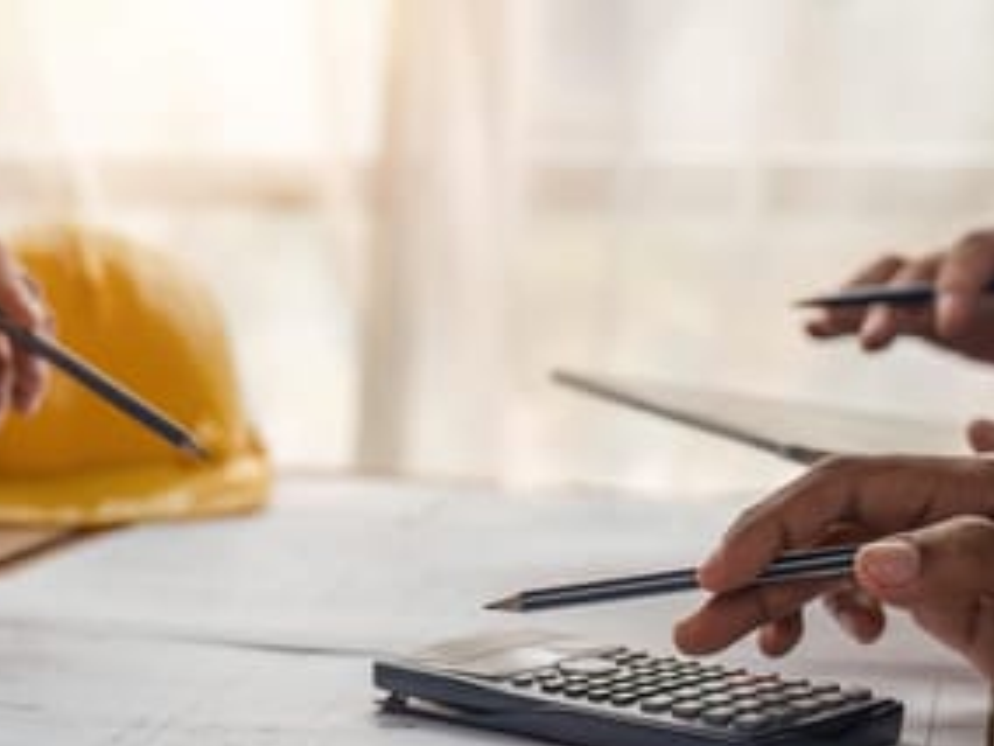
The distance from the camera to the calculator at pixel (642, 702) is 101.2 cm.
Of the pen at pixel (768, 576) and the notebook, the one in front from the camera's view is the pen.
